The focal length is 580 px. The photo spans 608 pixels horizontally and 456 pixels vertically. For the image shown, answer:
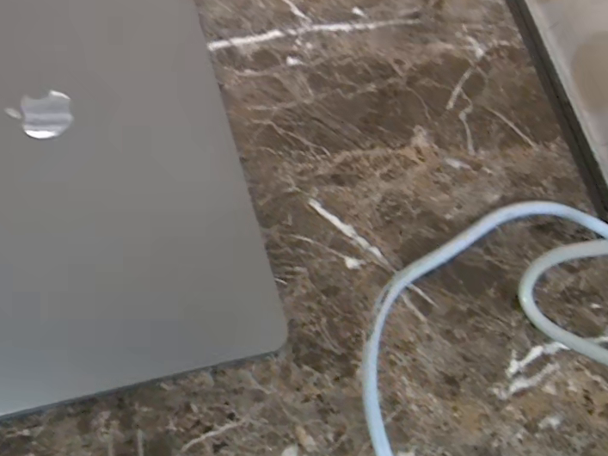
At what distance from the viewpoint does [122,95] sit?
0.333 m

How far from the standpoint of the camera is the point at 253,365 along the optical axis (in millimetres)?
301

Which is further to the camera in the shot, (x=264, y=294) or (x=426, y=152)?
(x=426, y=152)

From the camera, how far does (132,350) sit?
10.80 inches

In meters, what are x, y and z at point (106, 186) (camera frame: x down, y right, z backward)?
(-0.022, -0.111, -0.306)

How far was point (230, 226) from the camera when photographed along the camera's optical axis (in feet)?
1.031

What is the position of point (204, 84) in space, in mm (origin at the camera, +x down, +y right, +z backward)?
(-84, -64, -351)

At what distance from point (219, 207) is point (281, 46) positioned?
136mm

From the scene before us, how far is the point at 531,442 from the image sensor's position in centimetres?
32.0

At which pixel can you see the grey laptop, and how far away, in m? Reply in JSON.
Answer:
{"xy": [41, 195], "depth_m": 0.294}

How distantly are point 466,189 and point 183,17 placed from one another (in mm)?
208

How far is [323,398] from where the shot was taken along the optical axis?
30.3cm

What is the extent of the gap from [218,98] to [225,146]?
3.4cm

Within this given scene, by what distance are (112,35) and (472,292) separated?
0.857 ft

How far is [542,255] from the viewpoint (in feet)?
1.217

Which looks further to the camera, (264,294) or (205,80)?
(205,80)

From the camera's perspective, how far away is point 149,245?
0.298 meters
